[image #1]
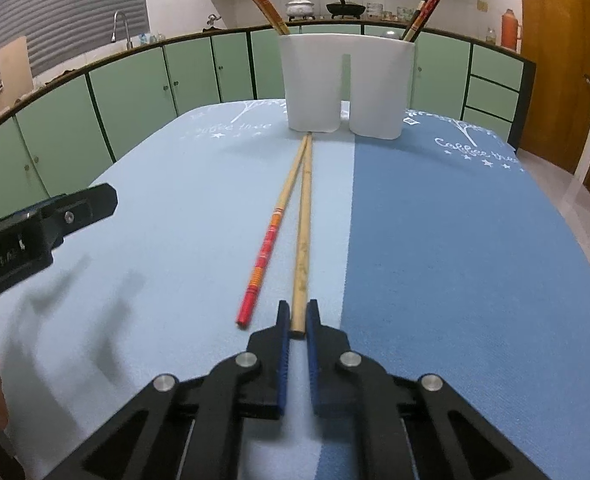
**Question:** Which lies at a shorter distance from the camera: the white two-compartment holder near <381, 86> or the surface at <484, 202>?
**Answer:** The surface at <484, 202>.

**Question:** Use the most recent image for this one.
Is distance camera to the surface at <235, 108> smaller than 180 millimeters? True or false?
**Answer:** False.

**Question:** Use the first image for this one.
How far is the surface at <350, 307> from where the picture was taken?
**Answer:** 129 millimeters.

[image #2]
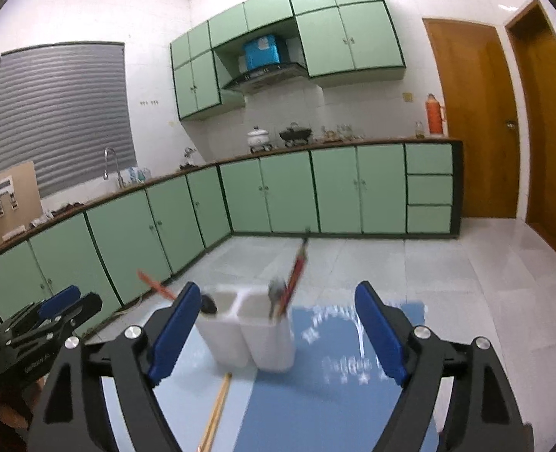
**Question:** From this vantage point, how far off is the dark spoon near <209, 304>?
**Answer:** 354 millimeters.

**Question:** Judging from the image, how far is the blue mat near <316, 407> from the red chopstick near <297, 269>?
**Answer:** 209 millimeters.

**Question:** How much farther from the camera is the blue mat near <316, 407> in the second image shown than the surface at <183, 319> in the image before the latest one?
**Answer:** 123 millimeters.

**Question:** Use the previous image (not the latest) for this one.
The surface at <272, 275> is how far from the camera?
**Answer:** 147 millimeters.

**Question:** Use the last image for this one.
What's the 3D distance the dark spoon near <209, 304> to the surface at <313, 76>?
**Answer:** 1855 millimeters.

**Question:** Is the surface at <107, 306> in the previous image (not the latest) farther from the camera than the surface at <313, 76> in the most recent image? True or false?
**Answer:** False.

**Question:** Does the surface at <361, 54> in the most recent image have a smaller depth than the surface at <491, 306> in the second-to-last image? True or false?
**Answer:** False.

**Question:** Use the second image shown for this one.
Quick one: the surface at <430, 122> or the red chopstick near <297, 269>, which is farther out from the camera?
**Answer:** The surface at <430, 122>.

